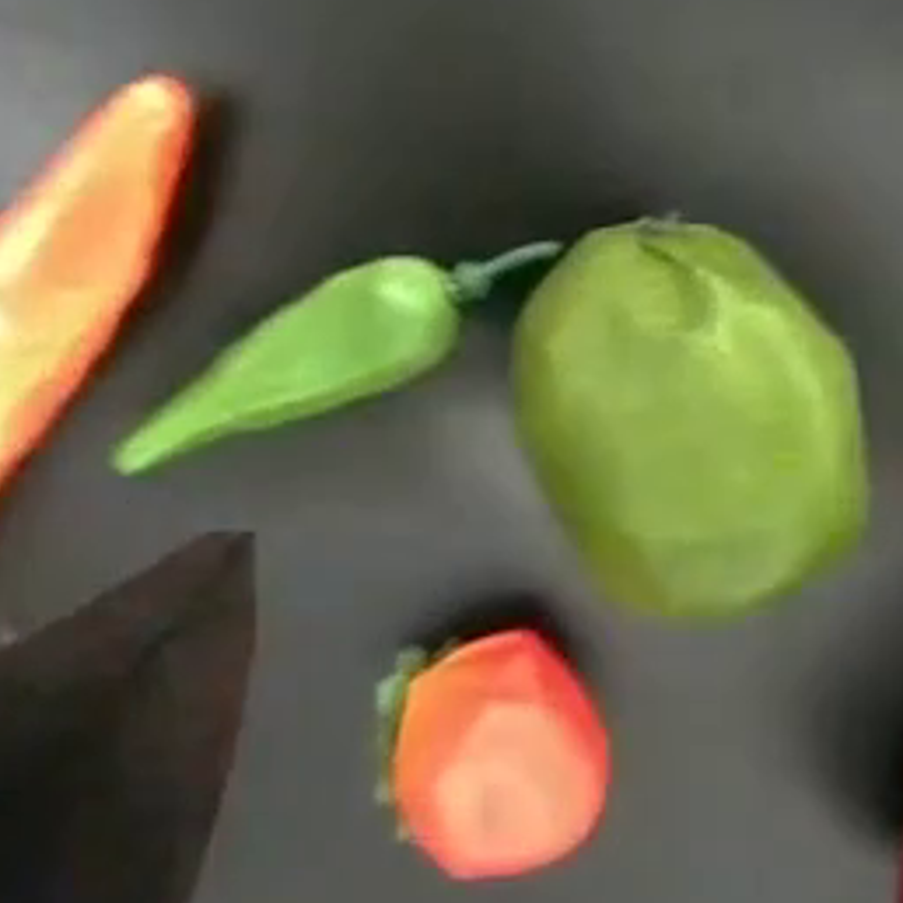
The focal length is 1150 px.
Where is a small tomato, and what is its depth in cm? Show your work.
Pixel: (495, 750)
Edge pixels: (463, 642), (517, 874)
Apparent size = √((517 − 463)² + (874 − 642)²) = 238 px
True size ≈ 3.3 cm
Depth = focal length × true size / apparent size = 1150 × 3.3 / 238 = 15.9 cm
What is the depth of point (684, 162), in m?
0.17
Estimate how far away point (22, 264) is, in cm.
15.2
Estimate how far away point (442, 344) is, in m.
0.16
